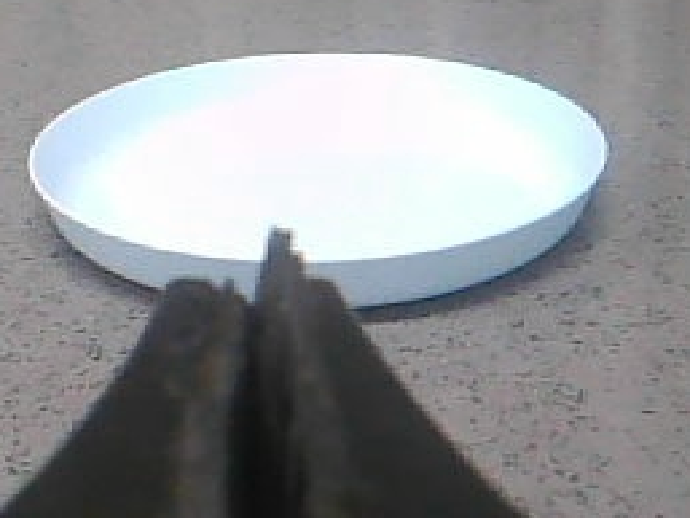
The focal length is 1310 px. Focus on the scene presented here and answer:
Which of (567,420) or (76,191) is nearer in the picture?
(567,420)

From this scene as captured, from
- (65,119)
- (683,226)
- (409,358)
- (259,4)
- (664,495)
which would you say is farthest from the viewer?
(259,4)

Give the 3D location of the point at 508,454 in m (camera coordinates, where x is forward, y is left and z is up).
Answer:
(0.304, -0.036, -0.042)

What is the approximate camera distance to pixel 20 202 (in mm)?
439

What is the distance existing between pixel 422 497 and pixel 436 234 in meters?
0.323

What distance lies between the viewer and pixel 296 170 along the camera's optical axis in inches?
17.97

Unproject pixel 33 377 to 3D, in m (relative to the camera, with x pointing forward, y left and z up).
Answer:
(0.333, 0.078, -0.029)

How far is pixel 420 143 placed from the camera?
0.476 metres

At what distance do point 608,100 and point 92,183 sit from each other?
0.212 m

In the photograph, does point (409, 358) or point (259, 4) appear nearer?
point (409, 358)

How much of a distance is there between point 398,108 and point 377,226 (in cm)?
9.2

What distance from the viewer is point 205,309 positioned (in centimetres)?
11.2

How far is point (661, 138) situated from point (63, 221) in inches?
8.87

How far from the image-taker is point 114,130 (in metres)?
0.462

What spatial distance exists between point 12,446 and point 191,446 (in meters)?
0.229

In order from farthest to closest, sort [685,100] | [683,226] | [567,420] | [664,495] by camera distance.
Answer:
[685,100], [683,226], [567,420], [664,495]

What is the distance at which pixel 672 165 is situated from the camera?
460 millimetres

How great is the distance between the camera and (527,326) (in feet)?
1.171

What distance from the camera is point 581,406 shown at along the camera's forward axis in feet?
1.054

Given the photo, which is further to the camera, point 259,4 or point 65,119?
point 259,4

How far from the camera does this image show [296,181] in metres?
0.449

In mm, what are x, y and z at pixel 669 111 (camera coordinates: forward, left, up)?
(512, -124, 57)
